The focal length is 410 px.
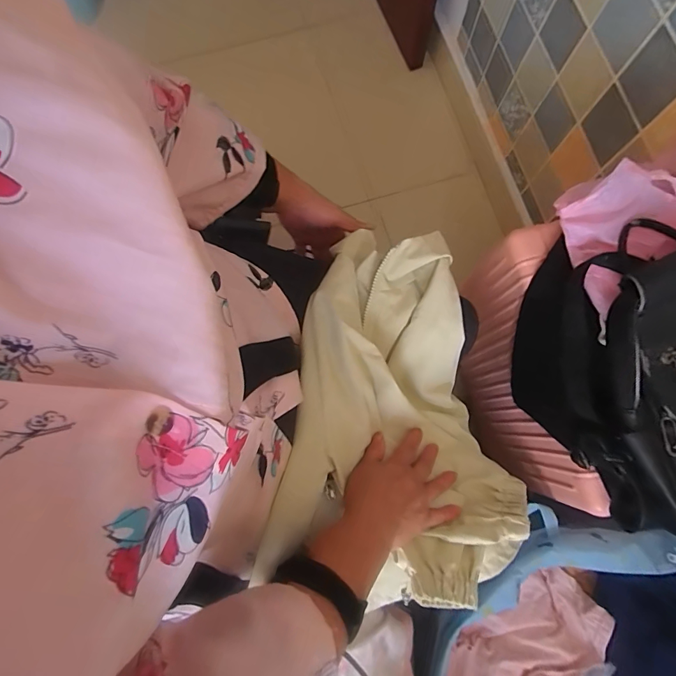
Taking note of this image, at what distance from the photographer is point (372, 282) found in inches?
18.85

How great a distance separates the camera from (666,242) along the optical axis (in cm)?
50.9

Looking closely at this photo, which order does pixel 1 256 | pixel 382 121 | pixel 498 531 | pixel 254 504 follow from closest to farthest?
pixel 1 256 → pixel 254 504 → pixel 498 531 → pixel 382 121

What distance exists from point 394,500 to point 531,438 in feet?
1.204

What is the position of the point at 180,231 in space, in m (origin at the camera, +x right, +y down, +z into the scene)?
(-0.072, -0.049, 0.190)

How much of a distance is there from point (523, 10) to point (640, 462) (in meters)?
0.894

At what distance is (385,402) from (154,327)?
0.965 ft

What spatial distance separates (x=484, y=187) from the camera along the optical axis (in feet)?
3.702

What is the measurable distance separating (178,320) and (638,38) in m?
0.805

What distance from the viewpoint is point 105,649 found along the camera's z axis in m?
0.156

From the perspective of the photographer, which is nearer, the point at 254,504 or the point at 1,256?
the point at 1,256

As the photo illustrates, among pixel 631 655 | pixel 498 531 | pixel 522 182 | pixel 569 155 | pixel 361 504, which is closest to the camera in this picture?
pixel 361 504

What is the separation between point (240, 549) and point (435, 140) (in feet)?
4.018

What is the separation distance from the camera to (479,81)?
3.518 feet

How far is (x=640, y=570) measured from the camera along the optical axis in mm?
588

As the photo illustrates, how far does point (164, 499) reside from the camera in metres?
0.209

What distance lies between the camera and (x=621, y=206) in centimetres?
51.2

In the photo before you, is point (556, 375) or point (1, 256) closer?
point (1, 256)

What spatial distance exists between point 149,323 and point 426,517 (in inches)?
13.84

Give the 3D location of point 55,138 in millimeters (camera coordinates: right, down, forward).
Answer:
(-113, -80, 166)

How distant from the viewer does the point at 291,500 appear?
0.388m

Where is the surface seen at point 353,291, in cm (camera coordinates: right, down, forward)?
(1.7, -5.1, 45.3)

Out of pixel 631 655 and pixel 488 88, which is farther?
pixel 488 88
